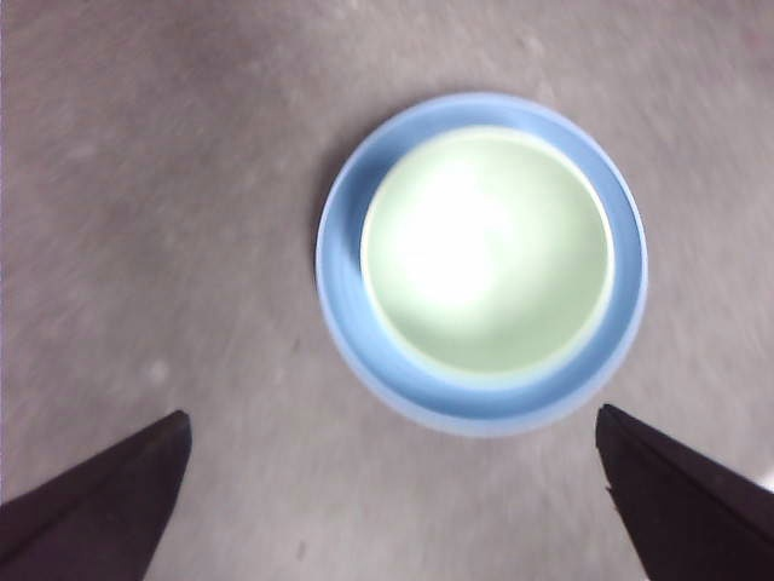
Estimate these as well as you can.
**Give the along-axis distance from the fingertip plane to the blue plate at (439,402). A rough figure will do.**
Approx. 0.18 metres.

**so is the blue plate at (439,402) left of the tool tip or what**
No.

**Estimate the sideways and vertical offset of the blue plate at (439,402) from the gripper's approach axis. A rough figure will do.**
Right by 0.03 metres, down by 0.11 metres.

